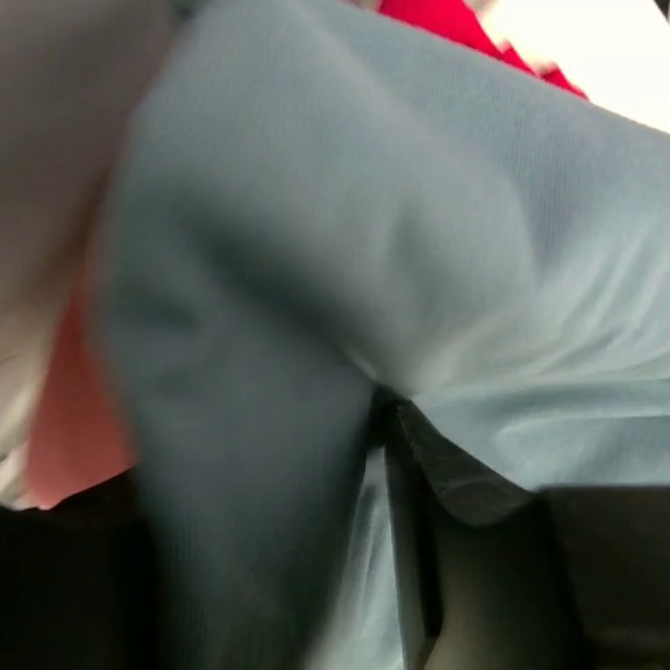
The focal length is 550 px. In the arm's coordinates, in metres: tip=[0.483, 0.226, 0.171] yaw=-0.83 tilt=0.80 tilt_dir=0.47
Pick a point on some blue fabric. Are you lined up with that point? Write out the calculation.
Blue fabric: at (355, 206)
Spot straight below the gripper: (327, 403)
Gap right in the image ≈ 0.002 m
Gap up in the image ≈ 0.050 m
Image right, in the arm's axes = (cos(yaw), sin(yaw)) = (cos(-0.83), sin(-0.83)) = (0.675, -0.738)
Image up, in the arm's axes = (-sin(yaw), cos(yaw)) = (0.738, 0.675)
Move = gap right * image right + gap up * image up = 0.002 * (0.675, -0.738) + 0.050 * (0.738, 0.675) = (0.038, 0.032) m
New position = tip + move = (0.483, 0.226) + (0.038, 0.032) = (0.521, 0.258) m
Length of the move = sqrt(0.038^2 + 0.032^2) = 0.050 m
Lined up (within 0.02 m)? 0.050 >= 0.02, so no
